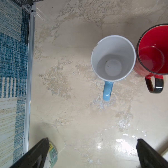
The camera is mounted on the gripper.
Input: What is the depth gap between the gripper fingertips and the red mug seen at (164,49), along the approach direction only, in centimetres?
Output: 17.5
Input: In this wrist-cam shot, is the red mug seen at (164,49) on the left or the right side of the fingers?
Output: right
